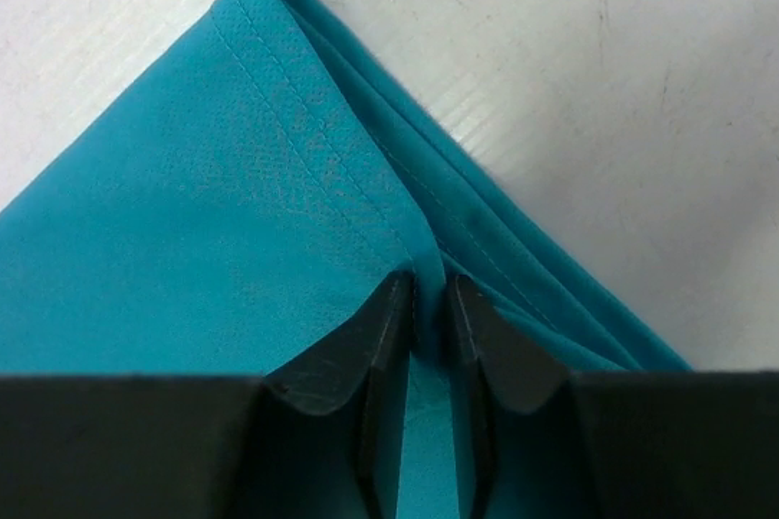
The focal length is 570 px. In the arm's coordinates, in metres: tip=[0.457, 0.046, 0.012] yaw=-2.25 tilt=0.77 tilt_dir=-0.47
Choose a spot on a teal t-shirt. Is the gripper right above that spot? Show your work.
Teal t-shirt: at (190, 210)
Going straight down, the gripper lands at: (415, 282)
Error right in the picture ≈ -0.066 m
Error up in the picture ≈ 0.018 m
Picture right, in the arm's axes = (cos(yaw), sin(yaw)) = (cos(-2.25), sin(-2.25)) = (-0.628, -0.778)
Picture up, in the arm's axes = (-sin(yaw), cos(yaw)) = (0.778, -0.628)
Move = error right · picture right + error up · picture up = -0.066 · (-0.628, -0.778) + 0.018 · (0.778, -0.628) = (0.055, 0.040) m
Goal = tip + move = (0.457, 0.046) + (0.055, 0.040) = (0.512, 0.086) m
Distance to move = √(0.055² + 0.040²) = 0.068 m
Lined up (within 0.02 m)? 0.068 ≥ 0.02, so no
